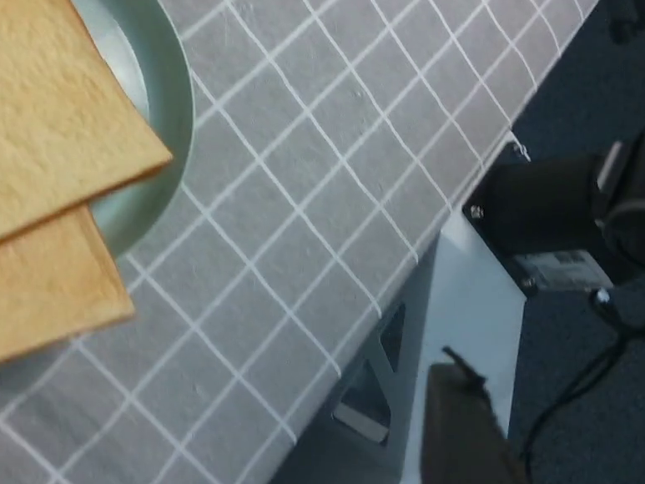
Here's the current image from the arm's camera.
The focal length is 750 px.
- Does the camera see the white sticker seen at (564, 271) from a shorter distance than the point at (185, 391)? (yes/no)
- no
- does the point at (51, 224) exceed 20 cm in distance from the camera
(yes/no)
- yes
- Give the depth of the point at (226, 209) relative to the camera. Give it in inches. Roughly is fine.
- Looks like 16 in.
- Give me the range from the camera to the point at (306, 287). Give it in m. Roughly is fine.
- Its depth is about 0.44 m.
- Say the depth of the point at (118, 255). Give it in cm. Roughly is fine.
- About 35 cm.
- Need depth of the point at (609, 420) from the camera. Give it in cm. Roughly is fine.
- 194 cm.
